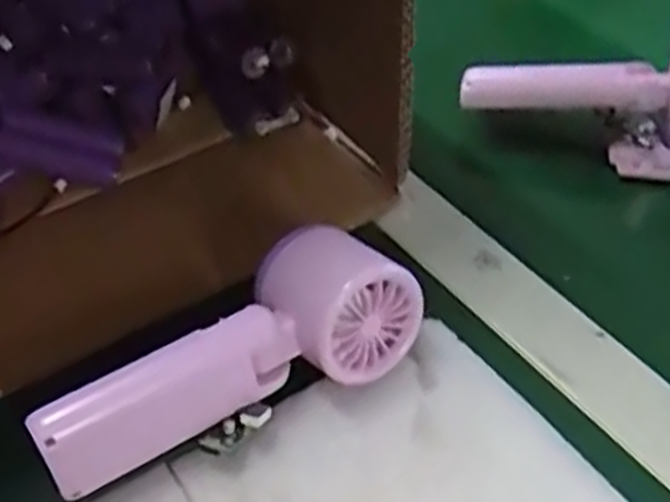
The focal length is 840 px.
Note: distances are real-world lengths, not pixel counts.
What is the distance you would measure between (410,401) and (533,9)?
145.7 centimetres

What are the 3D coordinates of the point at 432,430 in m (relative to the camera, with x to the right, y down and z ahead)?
(0.041, 0.076, 0.351)

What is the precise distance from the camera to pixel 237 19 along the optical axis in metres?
0.530

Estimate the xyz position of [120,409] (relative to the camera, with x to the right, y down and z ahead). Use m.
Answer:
(-0.082, 0.061, 0.315)

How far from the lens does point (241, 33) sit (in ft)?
1.752

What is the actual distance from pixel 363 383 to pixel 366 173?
14.4cm

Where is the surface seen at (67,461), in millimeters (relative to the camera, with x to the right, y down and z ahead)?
(-101, 79, 307)

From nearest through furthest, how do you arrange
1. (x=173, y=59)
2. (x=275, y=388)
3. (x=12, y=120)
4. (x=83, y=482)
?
(x=83, y=482)
(x=275, y=388)
(x=12, y=120)
(x=173, y=59)

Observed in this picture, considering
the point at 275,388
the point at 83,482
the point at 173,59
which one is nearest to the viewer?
the point at 83,482

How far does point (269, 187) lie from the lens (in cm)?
48.0

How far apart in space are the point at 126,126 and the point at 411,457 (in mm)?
275

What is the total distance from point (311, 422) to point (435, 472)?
0.055 m

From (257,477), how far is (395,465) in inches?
2.22

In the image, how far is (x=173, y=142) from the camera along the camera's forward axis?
0.505 m

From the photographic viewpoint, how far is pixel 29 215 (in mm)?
450

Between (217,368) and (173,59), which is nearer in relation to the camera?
(217,368)

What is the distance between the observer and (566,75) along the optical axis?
0.484 m

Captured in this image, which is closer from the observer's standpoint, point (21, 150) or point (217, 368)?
point (217, 368)

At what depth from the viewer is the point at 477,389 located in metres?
0.364

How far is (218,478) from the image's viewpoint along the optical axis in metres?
0.334

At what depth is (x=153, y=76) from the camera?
0.480 metres

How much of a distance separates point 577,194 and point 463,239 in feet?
0.370

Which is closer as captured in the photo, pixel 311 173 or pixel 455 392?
pixel 455 392
